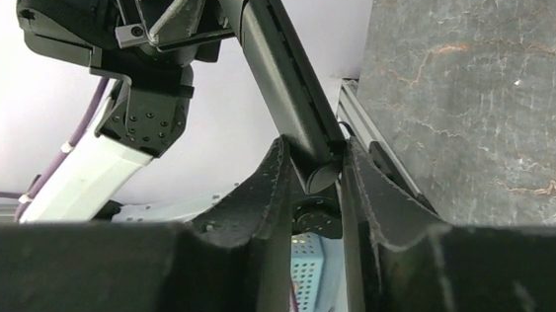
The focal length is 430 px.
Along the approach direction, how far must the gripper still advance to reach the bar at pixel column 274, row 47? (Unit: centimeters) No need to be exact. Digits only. 2
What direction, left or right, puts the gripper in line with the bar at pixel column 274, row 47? left
